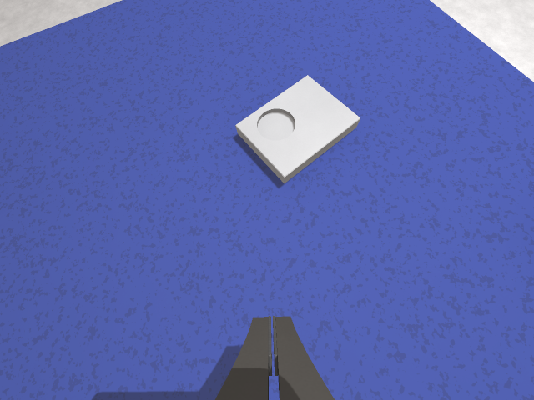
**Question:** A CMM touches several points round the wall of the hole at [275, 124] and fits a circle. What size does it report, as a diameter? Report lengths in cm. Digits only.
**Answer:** 3.0

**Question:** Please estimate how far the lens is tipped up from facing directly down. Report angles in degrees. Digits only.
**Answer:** 20

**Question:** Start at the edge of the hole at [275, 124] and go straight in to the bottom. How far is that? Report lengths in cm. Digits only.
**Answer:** 0.4

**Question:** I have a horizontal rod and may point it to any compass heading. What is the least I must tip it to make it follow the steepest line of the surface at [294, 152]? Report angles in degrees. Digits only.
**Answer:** 0

